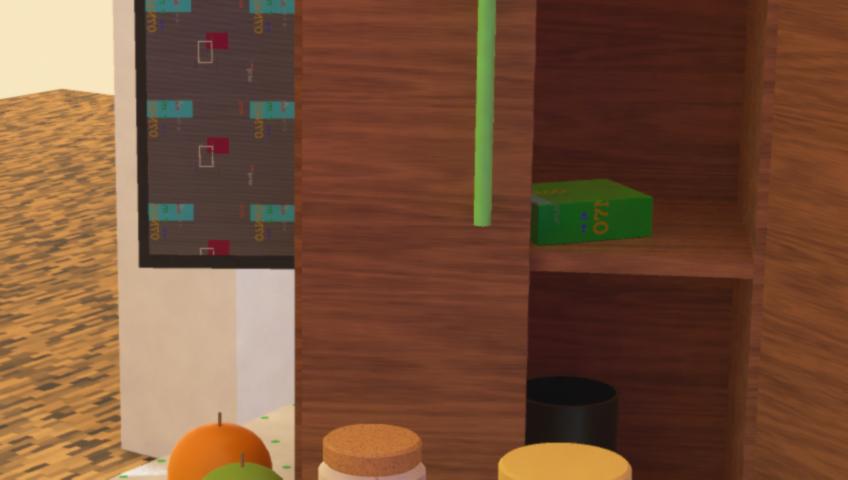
Say which is nearer to the lens: the spot at (248, 454) or the jar at (372, 454).
The jar at (372, 454)
Estimate depth: the box at (588, 212). [feet]
Approximately 4.4ft
The spot at (542, 435) or the spot at (199, 260): which one is farther away from the camera?
The spot at (199, 260)
Tell me how far into the scene the spot at (284, 139) sits, measured from the camera. [feet]
Approximately 5.4ft
Is the spot at (339, 383) nearer to the camera than the spot at (26, 127), or the other way round?
The spot at (339, 383)
distance from camera to the spot at (488, 449), in feet?
Approximately 4.4ft
what is distance between the jar at (372, 454) and the box at (588, 212)
[feet]
Approximately 0.8ft
